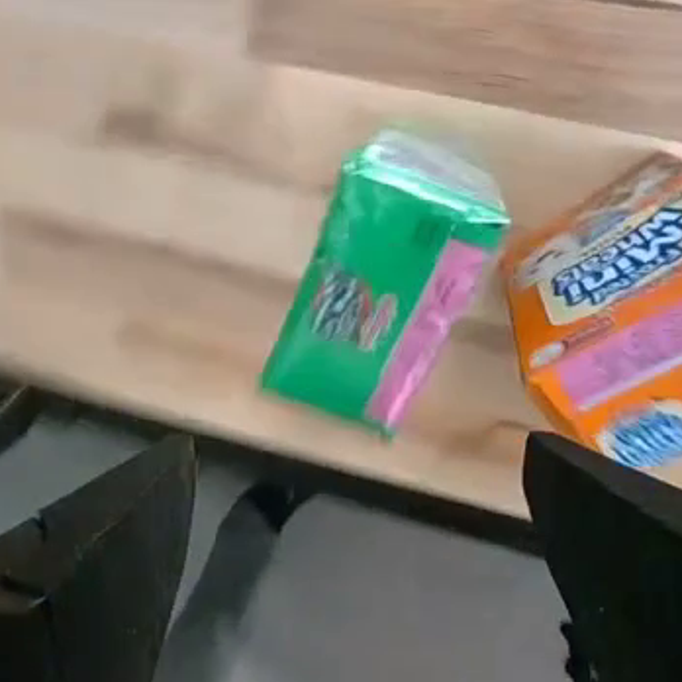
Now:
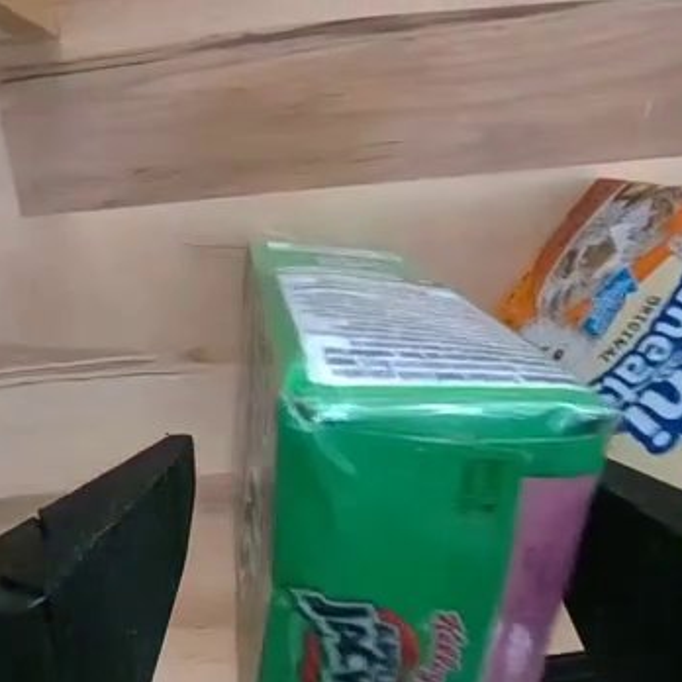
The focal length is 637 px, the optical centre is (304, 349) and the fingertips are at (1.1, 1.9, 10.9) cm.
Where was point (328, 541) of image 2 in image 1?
[341, 235]
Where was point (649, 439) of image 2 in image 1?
[571, 299]
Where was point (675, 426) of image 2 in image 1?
[587, 293]
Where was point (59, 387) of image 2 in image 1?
[230, 183]
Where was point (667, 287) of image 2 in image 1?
[639, 221]
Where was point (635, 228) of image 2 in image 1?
[652, 184]
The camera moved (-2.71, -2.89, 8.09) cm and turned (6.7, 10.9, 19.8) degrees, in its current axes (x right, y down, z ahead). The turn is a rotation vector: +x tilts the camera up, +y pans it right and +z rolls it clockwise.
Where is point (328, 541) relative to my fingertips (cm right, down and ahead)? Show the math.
Match in image 1: (341, 235)
Lens distortion: small
Without the rotation = (341, 235) rotated by (-6.7, -10.9, -19.8) degrees = (194, 324)
Disparity in y = 324 - 541 = -217 px
Pixels from centre = 324 - 349 = -25 px
Depth = (focal length · move down - pixels from centre · move ahead) / disparity = (637 · (-2.89) - (-25) · 8.09) / (-217) = (-1840.93 - (-202.25)) / (-217) = -1638.68 / (-217) = 7.6 cm
Right of the camera = (x - centre x) · depth / focal length = (328 - 304) · 7.6 / 637 = 0.3 cm
Down from the camera = (y - centre y) · depth / focal length = (541 - 349) · 7.6 / 637 = 2.3 cm
Offset = (right, down, depth) - fingertips = (0.3, 2.3, 7.6) - (1.1, 1.9, 10.9) = (-0.8, 0.4, -3.3) cm
Between the fingers? maybe
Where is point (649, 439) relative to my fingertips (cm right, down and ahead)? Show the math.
Match in image 1: (571, 299)
Lens distortion: small
Without the rotation = (571, 299) rotated by (-6.7, -10.9, -19.8) degrees = (420, 311)
Disparity in x = 420 - 649 = -229 px
Pixels from centre = 420 - 304 = 116 px
Depth = (focal length · move right - pixels from centre · move ahead) / disparity = (637 · (-2.71) - 116 · 8.09) / (-229) = (-1726.27 - 938.44) / (-229) = -2664.71 / (-229) = 11.6 cm
Right of the camera = (x - centre x) · depth / focal length = (649 - 304) · 11.6 / 637 = 6.3 cm
Down from the camera = (y - centre y) · depth / focal length = (439 - 349) · 11.6 / 637 = 1.6 cm
Offset = (right, down, depth) - fingertips = (6.3, 1.6, 11.6) - (1.1, 1.9, 10.9) = (5.2, -0.3, 0.7) cm
Between the fingers? no
